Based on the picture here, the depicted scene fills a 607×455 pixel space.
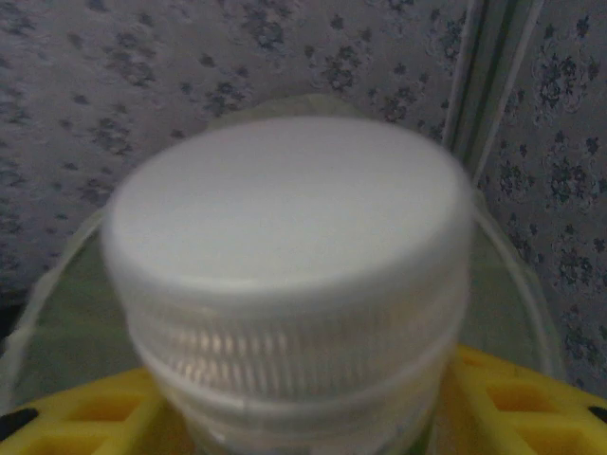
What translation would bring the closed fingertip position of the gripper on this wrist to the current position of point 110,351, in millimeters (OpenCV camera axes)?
(-129, 46, 148)

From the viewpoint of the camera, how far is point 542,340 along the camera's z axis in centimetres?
14.8

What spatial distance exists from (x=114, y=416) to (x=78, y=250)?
7.74 inches

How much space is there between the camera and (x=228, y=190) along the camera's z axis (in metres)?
0.07

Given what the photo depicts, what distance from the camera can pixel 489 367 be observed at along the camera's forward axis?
0.236ft

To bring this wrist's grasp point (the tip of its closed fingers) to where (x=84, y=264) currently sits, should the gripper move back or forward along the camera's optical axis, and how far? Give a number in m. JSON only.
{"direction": "forward", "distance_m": 0.140}

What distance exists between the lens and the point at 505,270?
0.17m

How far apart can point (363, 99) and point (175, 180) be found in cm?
35.2

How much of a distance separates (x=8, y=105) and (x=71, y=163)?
7.4 cm

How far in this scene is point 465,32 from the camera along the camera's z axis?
34.6 centimetres

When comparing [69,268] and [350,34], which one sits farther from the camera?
[350,34]

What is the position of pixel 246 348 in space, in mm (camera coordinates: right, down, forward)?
(-8, 17, 53)

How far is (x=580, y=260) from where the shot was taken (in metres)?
0.33

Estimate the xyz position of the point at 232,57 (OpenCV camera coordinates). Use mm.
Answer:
(-62, -148, 319)

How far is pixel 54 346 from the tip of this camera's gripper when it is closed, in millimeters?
188

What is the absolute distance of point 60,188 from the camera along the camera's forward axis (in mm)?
395

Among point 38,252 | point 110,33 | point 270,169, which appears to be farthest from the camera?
point 38,252

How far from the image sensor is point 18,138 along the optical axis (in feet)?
1.11

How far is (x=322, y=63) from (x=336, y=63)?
0.01 m

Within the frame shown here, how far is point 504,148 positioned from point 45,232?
54.6cm

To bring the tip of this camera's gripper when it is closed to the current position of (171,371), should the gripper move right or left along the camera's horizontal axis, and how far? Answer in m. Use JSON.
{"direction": "left", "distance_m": 0.023}

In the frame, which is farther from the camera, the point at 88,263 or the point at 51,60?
the point at 51,60

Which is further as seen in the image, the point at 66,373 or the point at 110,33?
the point at 110,33

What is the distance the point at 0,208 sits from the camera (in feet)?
1.31

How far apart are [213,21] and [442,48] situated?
8.52 inches

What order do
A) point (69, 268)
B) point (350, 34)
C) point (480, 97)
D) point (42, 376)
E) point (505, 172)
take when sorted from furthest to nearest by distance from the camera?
point (505, 172) → point (480, 97) → point (350, 34) → point (69, 268) → point (42, 376)

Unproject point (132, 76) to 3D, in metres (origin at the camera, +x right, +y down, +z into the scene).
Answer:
(-0.147, -0.129, 0.313)
